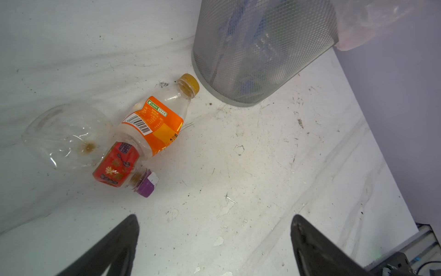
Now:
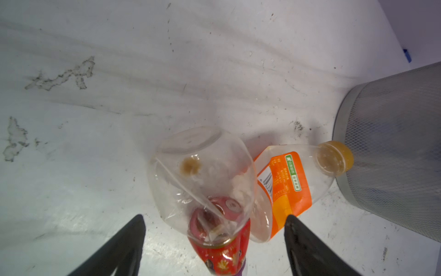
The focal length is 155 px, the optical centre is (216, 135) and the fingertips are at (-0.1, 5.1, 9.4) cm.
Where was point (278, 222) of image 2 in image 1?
[164, 141]
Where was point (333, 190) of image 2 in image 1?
[222, 106]
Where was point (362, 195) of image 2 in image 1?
[238, 94]
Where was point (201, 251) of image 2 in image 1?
[98, 174]
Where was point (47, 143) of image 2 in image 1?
out of view
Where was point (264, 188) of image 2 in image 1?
[132, 125]
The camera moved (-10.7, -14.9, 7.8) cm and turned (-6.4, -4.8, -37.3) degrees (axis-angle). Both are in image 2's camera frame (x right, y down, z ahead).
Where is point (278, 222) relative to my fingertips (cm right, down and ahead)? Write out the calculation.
Match in image 1: (164, 141)
Lens distortion: small
With the camera's turn undone = (164, 141) rotated by (6.4, 4.8, 37.3) degrees = (189, 96)
Disparity in y = 96 - 222 = -126 px
Pixels from centre = 96 - 135 = -39 px
Depth = (focal length * move down - pixels from centre * move ahead) / disparity = (155 * (-14.9) - (-39) * 7.8) / (-126) = (-2309.5 - (-304.2)) / (-126) = -2005.3 / (-126) = 15.9 cm
Right of the camera ~ 6.4 cm
Down from the camera ~ 8.2 cm
Offset = (right, down, depth) - fingertips = (6.4, 8.2, 15.9) - (-0.1, 5.1, 9.4) = (6.5, 3.1, 6.5) cm
Between the fingers? no
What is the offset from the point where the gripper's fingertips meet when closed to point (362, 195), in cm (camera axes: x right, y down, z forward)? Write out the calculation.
Match in image 1: (238, 94)
Lens distortion: small
With the camera's turn undone = (238, 94) rotated by (6.4, 4.8, 37.3) degrees = (279, 102)
Disparity in y = 102 - 195 = -93 px
Pixels from centre = 102 - 135 = -33 px
Depth = (focal length * move down - pixels from centre * move ahead) / disparity = (155 * (-14.9) - (-33) * 7.8) / (-93) = (-2309.5 - (-257.4)) / (-93) = -2052.1 / (-93) = 22.1 cm
Right of the camera ~ 21.0 cm
Down from the camera ~ 7.9 cm
Offset = (right, down, depth) - fingertips = (21.0, 7.9, 22.1) - (-0.1, 5.1, 9.4) = (21.1, 2.8, 12.7) cm
Between the fingers? no
